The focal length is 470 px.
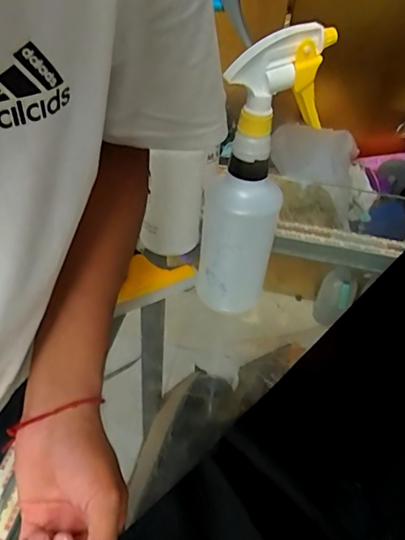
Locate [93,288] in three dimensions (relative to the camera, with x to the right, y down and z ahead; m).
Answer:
(-0.093, 0.016, 0.402)

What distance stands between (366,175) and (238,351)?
35.92 inches

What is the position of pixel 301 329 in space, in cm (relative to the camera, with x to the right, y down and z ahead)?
(37.4, 22.4, 178.0)

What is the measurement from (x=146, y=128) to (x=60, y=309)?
162 millimetres

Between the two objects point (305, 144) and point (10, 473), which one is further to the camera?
point (305, 144)

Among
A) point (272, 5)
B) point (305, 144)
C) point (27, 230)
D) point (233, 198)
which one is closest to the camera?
point (27, 230)

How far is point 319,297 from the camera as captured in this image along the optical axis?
5.826 feet

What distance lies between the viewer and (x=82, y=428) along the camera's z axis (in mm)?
362

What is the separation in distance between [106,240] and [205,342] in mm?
1273

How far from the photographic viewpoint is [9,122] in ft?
0.769

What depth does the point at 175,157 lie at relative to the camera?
56.1cm

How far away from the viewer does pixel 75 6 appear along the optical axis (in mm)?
231

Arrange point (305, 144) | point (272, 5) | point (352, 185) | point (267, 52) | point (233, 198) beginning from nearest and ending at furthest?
point (267, 52) → point (233, 198) → point (272, 5) → point (305, 144) → point (352, 185)

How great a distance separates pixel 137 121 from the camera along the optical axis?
360 mm

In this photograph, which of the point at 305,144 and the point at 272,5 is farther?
the point at 305,144

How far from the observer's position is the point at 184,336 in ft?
5.470

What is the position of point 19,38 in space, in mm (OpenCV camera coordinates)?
(-85, -107, 218)

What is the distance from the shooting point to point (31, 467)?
0.370 m

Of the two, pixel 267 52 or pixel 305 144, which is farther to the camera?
pixel 305 144

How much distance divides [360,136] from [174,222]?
178.9 centimetres

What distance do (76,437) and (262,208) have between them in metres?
0.278

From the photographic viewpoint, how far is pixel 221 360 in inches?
63.88

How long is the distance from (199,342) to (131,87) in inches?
54.14
